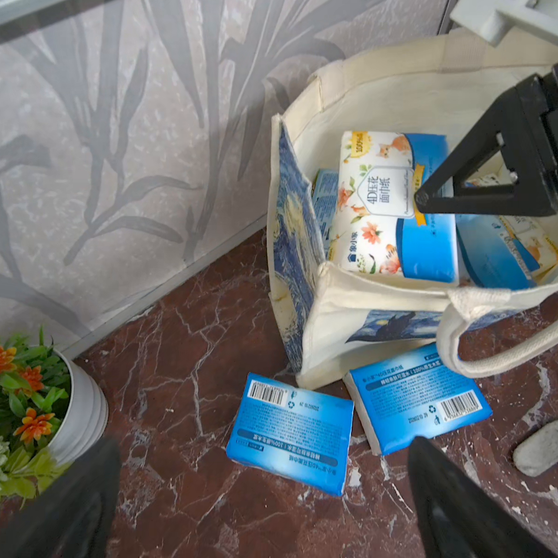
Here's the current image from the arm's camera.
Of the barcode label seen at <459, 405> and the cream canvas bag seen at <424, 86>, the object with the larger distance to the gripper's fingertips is the cream canvas bag.
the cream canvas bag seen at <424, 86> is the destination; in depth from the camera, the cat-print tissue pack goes farther
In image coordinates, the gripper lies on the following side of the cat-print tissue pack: left.
